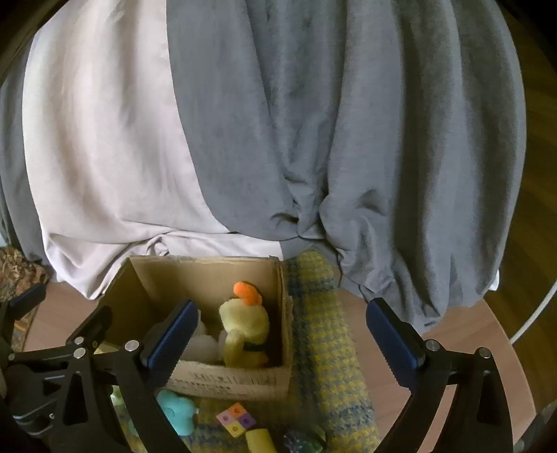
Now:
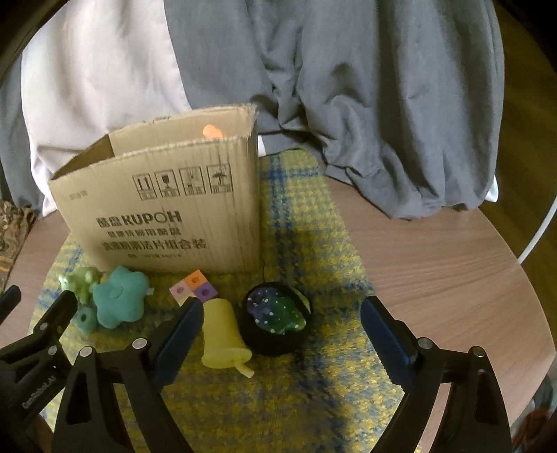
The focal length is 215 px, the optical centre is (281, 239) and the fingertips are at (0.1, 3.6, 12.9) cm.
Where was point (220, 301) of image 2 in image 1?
[260, 431]
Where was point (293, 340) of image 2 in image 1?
out of view
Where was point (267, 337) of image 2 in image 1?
out of view
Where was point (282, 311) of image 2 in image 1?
[309, 446]
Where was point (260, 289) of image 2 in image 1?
[293, 432]
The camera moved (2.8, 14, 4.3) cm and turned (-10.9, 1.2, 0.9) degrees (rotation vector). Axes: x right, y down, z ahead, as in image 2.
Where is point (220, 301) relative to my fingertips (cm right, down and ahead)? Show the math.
Same point in image 1: (260, 431)
Lens distortion: too large to triangulate
Depth ≈ 17.6 cm
Right of the camera ≈ -5.3 cm
Down from the camera ≈ 5.4 cm
From the fingertips = (right, down, depth) − fingertips = (-5.3, 5.4, 17.6) − (0.1, 3.6, 12.9) = (-5.4, 1.8, 4.7) cm
Is that point where the fingertips would close? no
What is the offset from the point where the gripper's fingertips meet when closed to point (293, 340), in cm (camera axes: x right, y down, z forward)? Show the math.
Same point in image 1: out of view, so can't triangulate
Depth ≈ 14.3 cm
Right of the camera ≈ 0.9 cm
Down from the camera ≈ 7.3 cm
From the fingertips = (right, down, depth) − fingertips = (0.9, 7.3, 14.3) − (0.1, 3.6, 12.9) = (0.8, 3.7, 1.4) cm
Is that point where the fingertips would close? no
